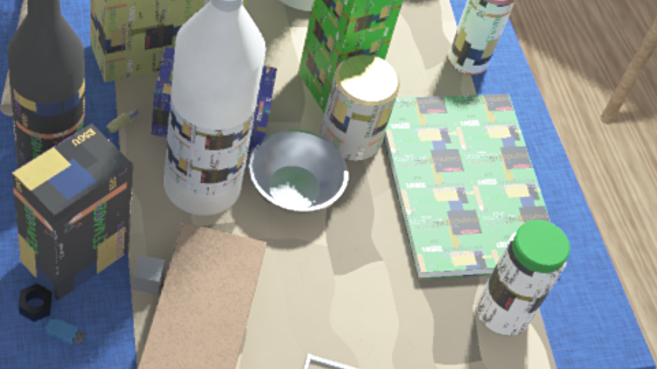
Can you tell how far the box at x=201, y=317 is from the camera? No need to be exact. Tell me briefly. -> Around 4 ft.
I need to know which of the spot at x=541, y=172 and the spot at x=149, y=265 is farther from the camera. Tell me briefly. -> The spot at x=541, y=172, by depth.
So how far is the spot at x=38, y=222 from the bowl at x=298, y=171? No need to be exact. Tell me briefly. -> Close to 1 ft.
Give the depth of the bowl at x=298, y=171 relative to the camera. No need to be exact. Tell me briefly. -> Estimated at 4 ft.
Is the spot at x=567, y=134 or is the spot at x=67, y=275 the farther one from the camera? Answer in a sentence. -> The spot at x=567, y=134 is further away.
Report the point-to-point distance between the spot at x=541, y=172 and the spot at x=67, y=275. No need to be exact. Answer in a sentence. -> My estimate is 2 ft.
